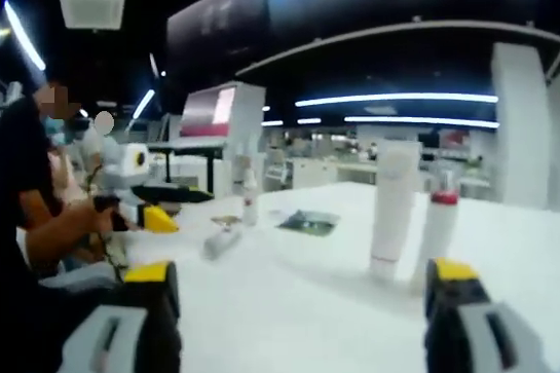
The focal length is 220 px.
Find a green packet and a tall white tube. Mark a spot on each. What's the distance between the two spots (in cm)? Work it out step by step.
Green packet: at (308, 222), depth: about 49.6 cm
Tall white tube: at (393, 204), depth: about 24.5 cm
Difference in the image plane: about 12.5 cm
Depth difference = 49.6 - 24.5 = 25.1 cm
Straight-line distance = sqrt(difference in the image plane^2 + depth difference^2) = sqrt(12.5^2 + 25.1^2) = 28.0 cm
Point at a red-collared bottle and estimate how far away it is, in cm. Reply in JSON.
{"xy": [439, 226], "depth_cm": 20.5}
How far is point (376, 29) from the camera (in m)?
2.36
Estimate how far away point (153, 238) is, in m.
0.31
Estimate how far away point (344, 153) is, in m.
5.32
